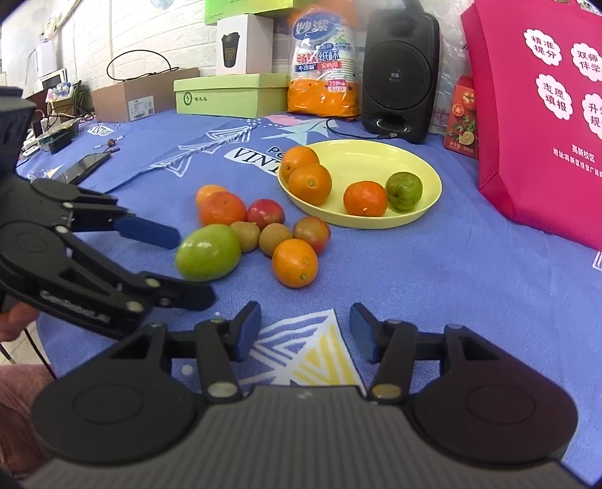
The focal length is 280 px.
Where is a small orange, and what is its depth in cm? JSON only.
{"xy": [310, 182], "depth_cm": 25.4}
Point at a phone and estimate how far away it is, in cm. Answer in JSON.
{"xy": [76, 173], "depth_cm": 34.1}
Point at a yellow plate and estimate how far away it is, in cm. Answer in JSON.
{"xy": [352, 160], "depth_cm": 35.7}
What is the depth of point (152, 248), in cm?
21.9
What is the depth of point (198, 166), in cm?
34.4
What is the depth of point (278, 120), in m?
0.502
